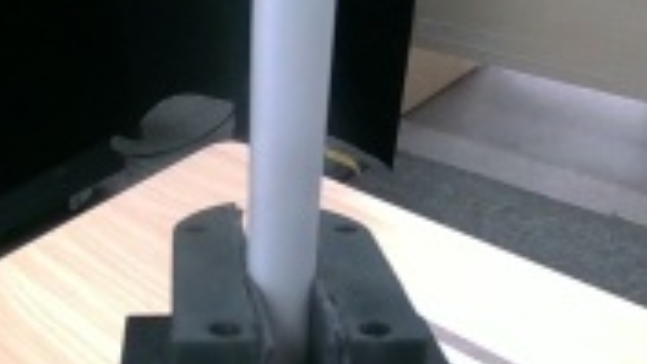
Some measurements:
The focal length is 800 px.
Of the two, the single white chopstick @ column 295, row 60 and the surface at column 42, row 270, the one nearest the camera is the single white chopstick @ column 295, row 60.
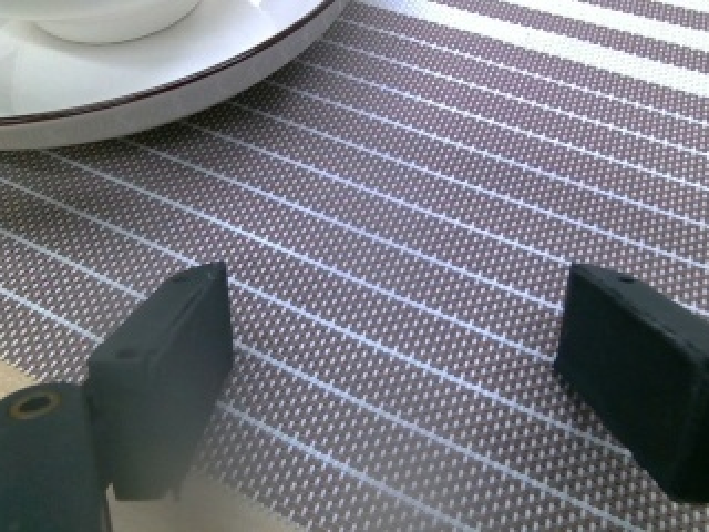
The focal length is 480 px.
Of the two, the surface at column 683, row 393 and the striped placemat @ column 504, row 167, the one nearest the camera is the surface at column 683, row 393.
